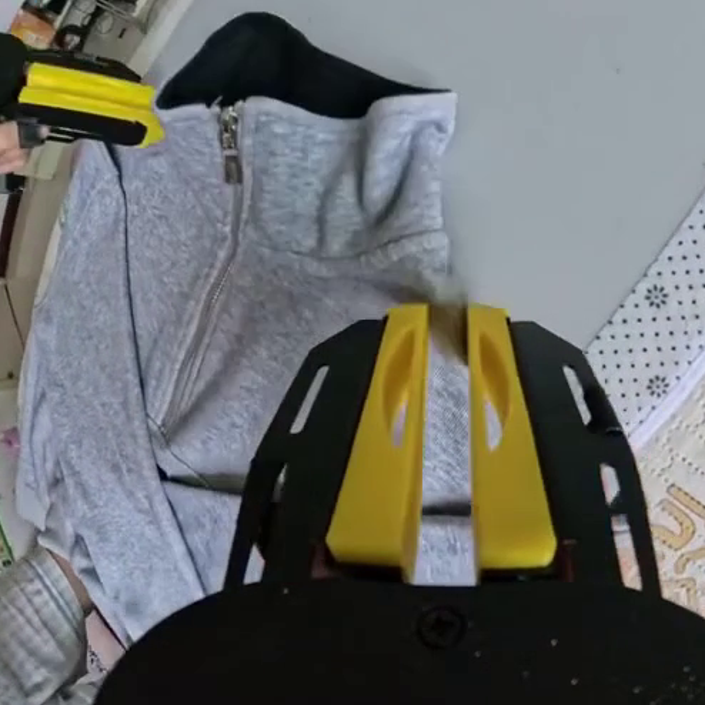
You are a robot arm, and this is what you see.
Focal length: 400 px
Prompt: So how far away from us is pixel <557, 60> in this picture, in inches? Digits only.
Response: 4.3

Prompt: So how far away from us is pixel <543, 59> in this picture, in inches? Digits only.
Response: 4.4

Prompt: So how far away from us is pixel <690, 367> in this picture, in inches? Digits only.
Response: 4.0

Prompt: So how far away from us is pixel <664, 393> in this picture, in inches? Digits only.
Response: 4.2

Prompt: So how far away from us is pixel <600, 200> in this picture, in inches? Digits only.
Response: 4.3

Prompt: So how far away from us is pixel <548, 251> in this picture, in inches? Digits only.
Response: 4.8

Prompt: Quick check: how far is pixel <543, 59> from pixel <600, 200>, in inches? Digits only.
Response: 2.4

